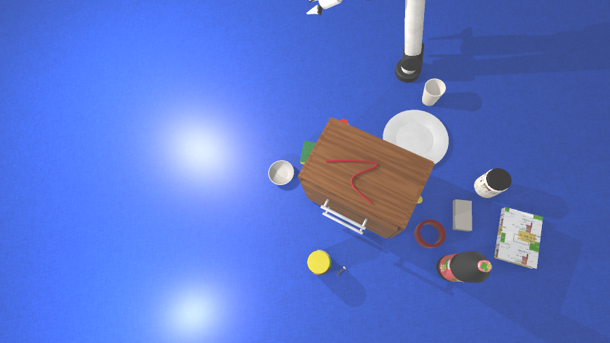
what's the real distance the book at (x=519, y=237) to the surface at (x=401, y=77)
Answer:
Roughly 0.75 m.
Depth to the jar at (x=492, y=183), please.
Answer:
Roughly 1.13 m.
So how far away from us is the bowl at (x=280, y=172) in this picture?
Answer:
Roughly 1.34 m.
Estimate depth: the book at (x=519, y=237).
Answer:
Roughly 1.16 m.
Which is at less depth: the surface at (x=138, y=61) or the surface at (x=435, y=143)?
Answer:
The surface at (x=435, y=143).
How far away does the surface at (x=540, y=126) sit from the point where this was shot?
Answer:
Roughly 1.29 m.
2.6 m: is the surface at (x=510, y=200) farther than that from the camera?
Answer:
Nope.
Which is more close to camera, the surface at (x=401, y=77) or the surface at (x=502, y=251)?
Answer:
The surface at (x=502, y=251).
